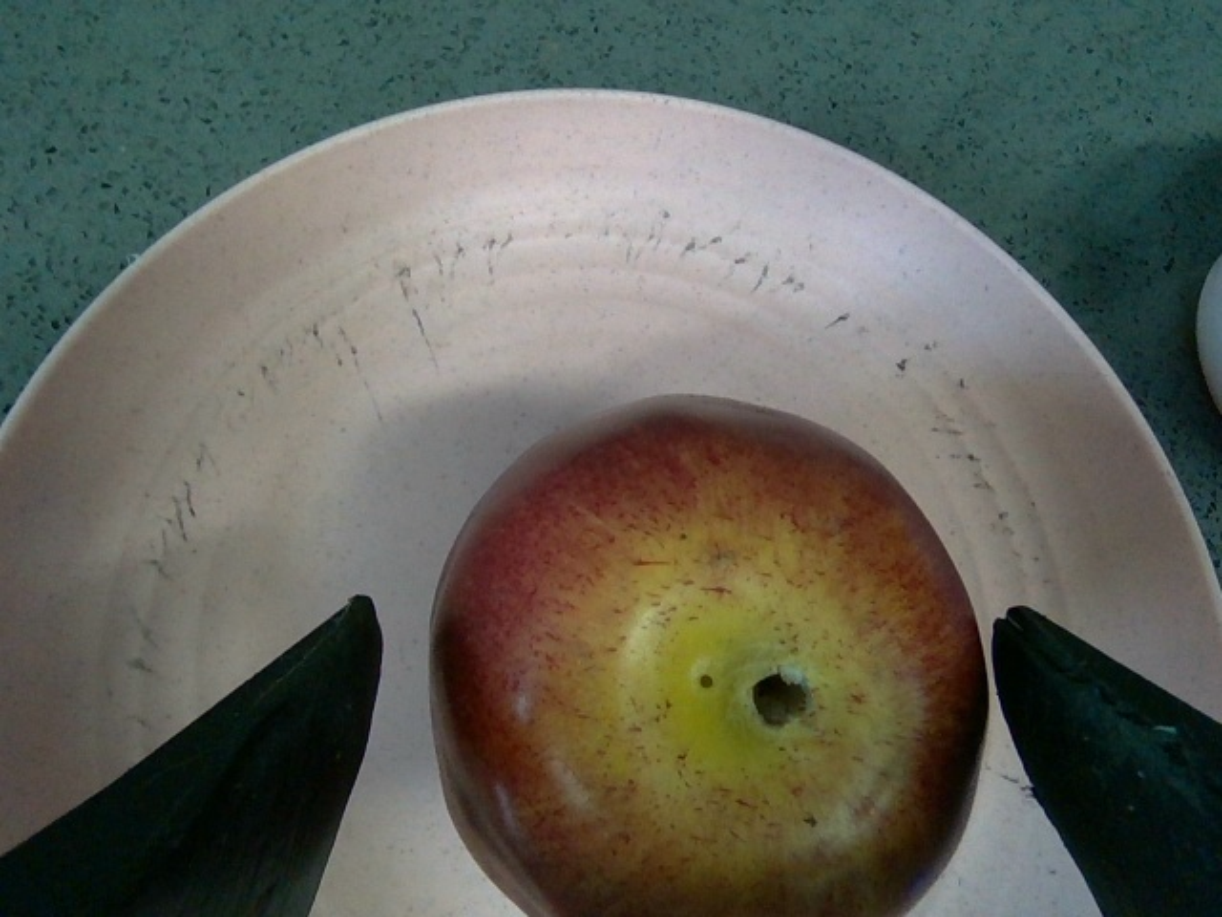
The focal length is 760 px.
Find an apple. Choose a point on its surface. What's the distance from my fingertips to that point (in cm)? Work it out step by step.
Where the fingertips would meet: at (676, 630), depth ~ 10.2 cm
Apple: at (711, 698), depth ~ 8.1 cm
Ahead = object depth - fingertip depth = 8.1 - 10.2 = -2.1 cm
Right of the fingertips ~ 0.2 cm
Down from the fingertips ~ 0.3 cm
Straight-line distance = sqrt(ahead**2 + right**2 + down**2) = sqrt((-2.1)**2 + 0.2**2 + 0.3**2) = 2.1 cm
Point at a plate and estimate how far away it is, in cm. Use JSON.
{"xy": [264, 430], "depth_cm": 15.8}
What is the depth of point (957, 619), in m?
0.09
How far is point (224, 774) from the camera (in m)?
0.07
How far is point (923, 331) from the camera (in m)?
0.18
